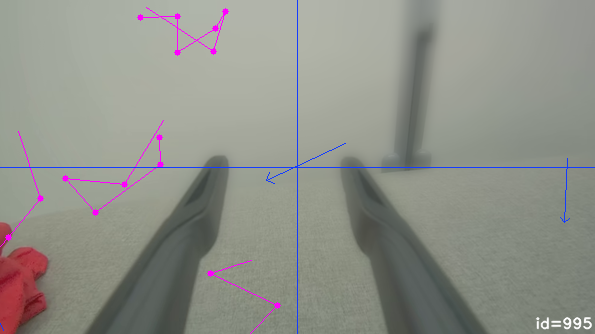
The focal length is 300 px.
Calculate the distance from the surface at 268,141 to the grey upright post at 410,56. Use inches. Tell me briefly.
Approximately 12.6 inches.

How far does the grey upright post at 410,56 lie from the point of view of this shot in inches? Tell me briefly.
21.3 inches from the camera.

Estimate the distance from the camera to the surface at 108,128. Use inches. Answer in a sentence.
It's about 22.5 inches away.

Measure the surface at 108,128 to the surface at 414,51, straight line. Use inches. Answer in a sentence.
I get 24.2 inches.

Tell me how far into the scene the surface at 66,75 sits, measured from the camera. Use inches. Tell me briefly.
Approximately 20.3 inches.

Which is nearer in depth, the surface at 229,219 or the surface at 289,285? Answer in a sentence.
The surface at 289,285 is closest.

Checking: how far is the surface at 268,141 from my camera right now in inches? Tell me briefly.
Roughly 23.8 inches from the viewpoint.

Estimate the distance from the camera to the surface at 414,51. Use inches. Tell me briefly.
21.2 inches, roughly.

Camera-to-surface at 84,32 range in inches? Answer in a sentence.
The camera is 19.0 inches from the surface at 84,32.

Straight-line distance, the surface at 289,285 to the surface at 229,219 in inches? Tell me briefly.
About 4.1 inches.

